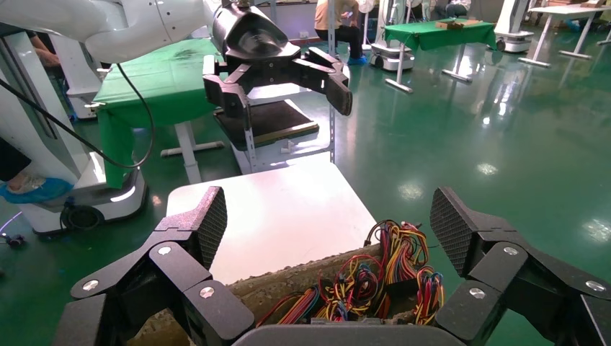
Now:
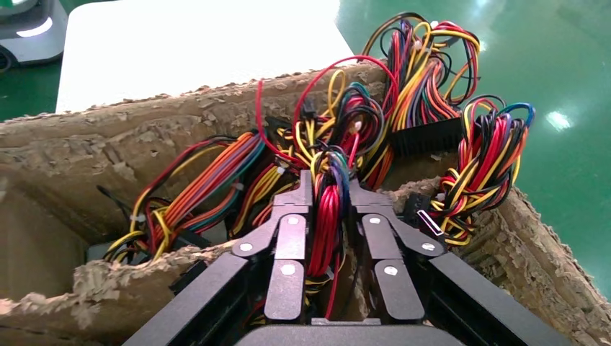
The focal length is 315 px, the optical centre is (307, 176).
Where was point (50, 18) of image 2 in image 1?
[134, 186]
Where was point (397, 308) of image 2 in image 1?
on the gripper
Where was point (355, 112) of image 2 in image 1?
[363, 280]
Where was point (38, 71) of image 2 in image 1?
[115, 226]
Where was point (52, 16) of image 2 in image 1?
[135, 185]
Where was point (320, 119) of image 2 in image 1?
[347, 281]
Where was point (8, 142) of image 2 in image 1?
hidden
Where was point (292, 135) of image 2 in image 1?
[333, 291]
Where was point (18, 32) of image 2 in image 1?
[111, 199]
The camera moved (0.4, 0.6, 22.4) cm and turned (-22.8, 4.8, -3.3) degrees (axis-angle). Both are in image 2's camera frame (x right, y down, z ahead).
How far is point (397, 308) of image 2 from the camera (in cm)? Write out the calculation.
Match in image 1: it moves with the camera, so can't triangulate
Depth ≈ 7.5 cm
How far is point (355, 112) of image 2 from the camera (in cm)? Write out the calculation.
Match in image 1: (363, 280)
Lens distortion: small
Without the rotation = (363, 280) rotated by (22.8, -4.8, 3.3) degrees = (332, 153)
Parallax in y = 153 - 112 = 41 px
Pixels from centre = 153 - 176 = -23 px
Depth = (focal length * move down - pixels from centre * move ahead) / parallax = (315 * 0.6 - (-23) * 22.4) / 41 = (189 - (-515.2)) / 41 = 704.2 / 41 = 17.2 cm
